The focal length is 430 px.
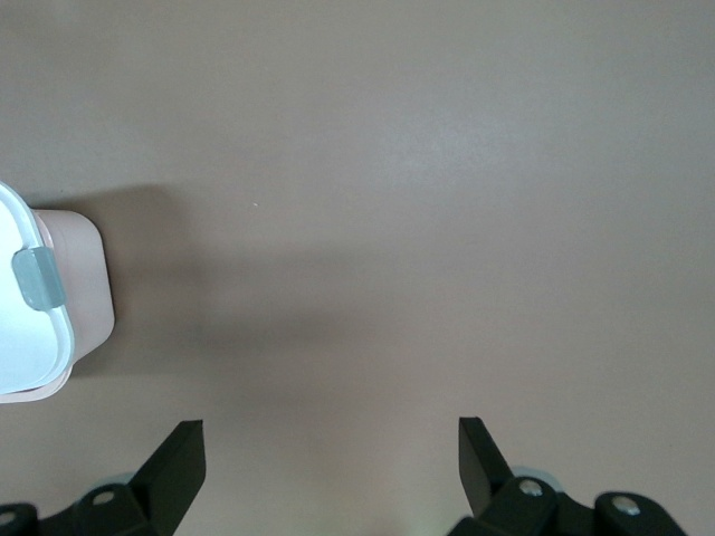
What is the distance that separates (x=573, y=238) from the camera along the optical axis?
1.887 feet

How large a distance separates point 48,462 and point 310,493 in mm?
408

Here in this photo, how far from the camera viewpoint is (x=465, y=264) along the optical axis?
1.925 feet

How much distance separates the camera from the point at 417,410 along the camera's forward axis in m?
0.63

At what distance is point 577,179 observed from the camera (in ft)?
1.84

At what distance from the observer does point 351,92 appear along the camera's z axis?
553 mm

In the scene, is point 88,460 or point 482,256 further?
point 88,460

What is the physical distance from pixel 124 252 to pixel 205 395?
0.23m

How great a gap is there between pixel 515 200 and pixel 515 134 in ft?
0.28

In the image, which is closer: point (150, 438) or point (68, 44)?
point (68, 44)

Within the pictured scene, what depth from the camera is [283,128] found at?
1.852ft

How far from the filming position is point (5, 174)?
587 mm

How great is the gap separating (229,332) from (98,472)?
31.8 centimetres

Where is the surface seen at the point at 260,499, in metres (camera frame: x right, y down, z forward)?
(-0.153, 0.355, 0.662)

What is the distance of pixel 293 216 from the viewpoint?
584 mm

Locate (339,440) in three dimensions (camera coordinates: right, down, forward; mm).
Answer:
(-31, 254, 640)

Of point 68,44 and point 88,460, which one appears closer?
point 68,44

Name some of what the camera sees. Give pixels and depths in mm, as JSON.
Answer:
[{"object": "box", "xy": [89, 292], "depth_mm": 540}]
